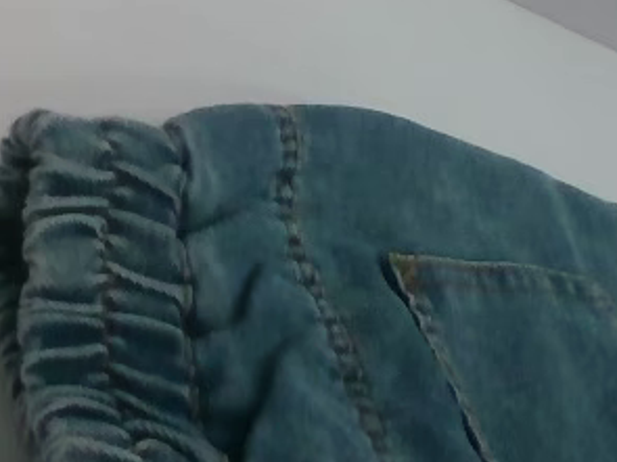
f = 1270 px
**Question:** What's the camera's distance to the spot at (30, 329)? No need to be exact.
**Answer:** 252 millimetres

**Question:** Quick one: the spot at (408, 199) or the spot at (381, 65), which is farther out from the camera?
**Answer:** the spot at (381, 65)

**Question:** The spot at (607, 318) and the spot at (383, 375): which one is nearer to the camera?
**Answer:** the spot at (383, 375)

**Question:** How far back from the lens is the spot at (461, 285)? No need to be exact.
**Answer:** 365 millimetres

**Question:** camera to the spot at (484, 237) distance pls
No need to be exact.
**Answer:** 388 millimetres

**Question:** For the log: distance between the spot at (484, 237) and the spot at (30, 329)? No need to be exact.
**Answer:** 175 millimetres

**Question:** what is distance between the spot at (381, 65) and the spot at (383, 375)
No need to be exact.
**Answer:** 148 millimetres

